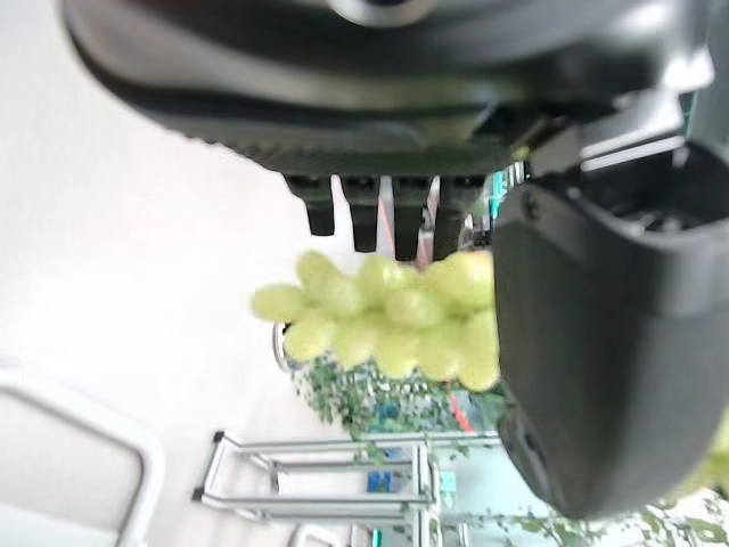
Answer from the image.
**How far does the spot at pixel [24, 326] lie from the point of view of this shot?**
26.1 inches.

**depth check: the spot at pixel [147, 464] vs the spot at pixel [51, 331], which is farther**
The spot at pixel [147, 464].

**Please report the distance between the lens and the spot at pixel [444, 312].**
6.1 inches.

